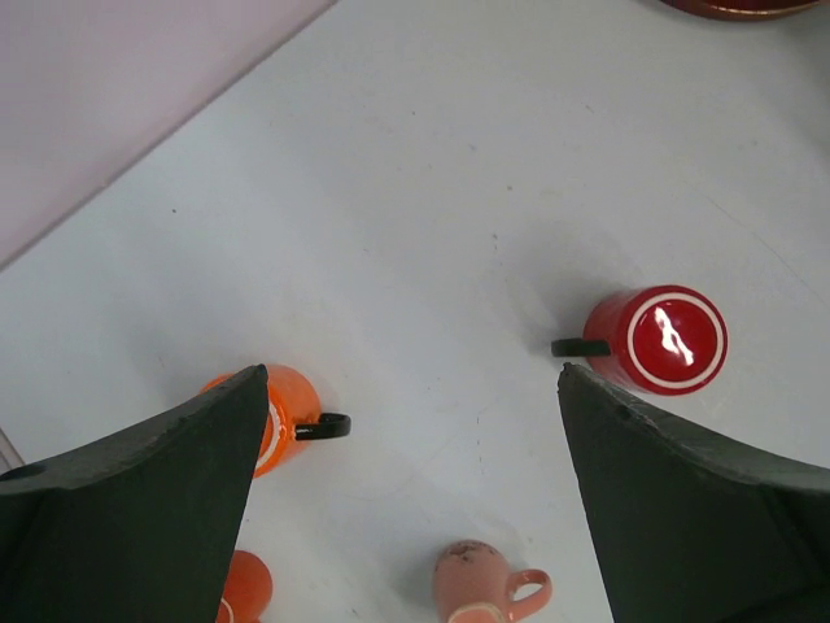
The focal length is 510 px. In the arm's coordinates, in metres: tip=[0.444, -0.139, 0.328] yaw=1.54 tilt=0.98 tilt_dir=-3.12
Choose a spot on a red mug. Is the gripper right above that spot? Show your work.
Red mug: pixel (655, 340)
Spot straight below the gripper: (444, 368)
Gap right in the image ≈ 0.157 m
Gap up in the image ≈ 0.019 m
Image right, in the arm's axes = (cos(yaw), sin(yaw)) = (cos(1.54), sin(1.54)) = (0.031, 1.000)
Image up, in the arm's axes = (-sin(yaw), cos(yaw)) = (-1.000, 0.031)
Move = gap right * image right + gap up * image up = 0.157 * (0.031, 1.000) + 0.019 * (-1.000, 0.031) = (-0.014, 0.158) m
Goal = tip + move = (0.444, -0.139) + (-0.014, 0.158) = (0.430, 0.019) m
Distance to move = sqrt((-0.014)^2 + 0.158^2) = 0.159 m
Lined up (within 0.02 m)? 0.159 >= 0.02, so no
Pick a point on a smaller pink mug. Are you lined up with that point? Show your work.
Smaller pink mug: pixel (474, 583)
Spot straight below the gripper: (444, 368)
Gap right in the image ≈ 0.023 m
Gap up in the image ≈ -0.164 m
Image right, in the arm's axes = (cos(yaw), sin(yaw)) = (cos(1.54), sin(1.54)) = (0.031, 1.000)
Image up, in the arm's axes = (-sin(yaw), cos(yaw)) = (-1.000, 0.031)
Move = gap right * image right + gap up * image up = 0.023 * (0.031, 1.000) + (-0.164) * (-1.000, 0.031) = (0.165, 0.018) m
Goal = tip + move = (0.444, -0.139) + (0.165, 0.018) = (0.609, -0.121) m
Distance to move = sqrt(0.165^2 + 0.018^2) = 0.166 m
Lined up (within 0.02 m)? 0.166 >= 0.02, so no
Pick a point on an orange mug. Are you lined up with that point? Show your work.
Orange mug: pixel (298, 421)
Spot straight below the gripper: (444, 368)
Gap right in the image ≈ -0.114 m
Gap up in the image ≈ -0.041 m
Image right, in the arm's axes = (cos(yaw), sin(yaw)) = (cos(1.54), sin(1.54)) = (0.031, 1.000)
Image up, in the arm's axes = (-sin(yaw), cos(yaw)) = (-1.000, 0.031)
Move = gap right * image right + gap up * image up = -0.114 * (0.031, 1.000) + (-0.041) * (-1.000, 0.031) = (0.037, -0.115) m
Goal = tip + move = (0.444, -0.139) + (0.037, -0.115) = (0.481, -0.254) m
Distance to move = sqrt(0.037^2 + (-0.115)^2) = 0.121 m
Lined up (within 0.02 m)? 0.121 >= 0.02, so no
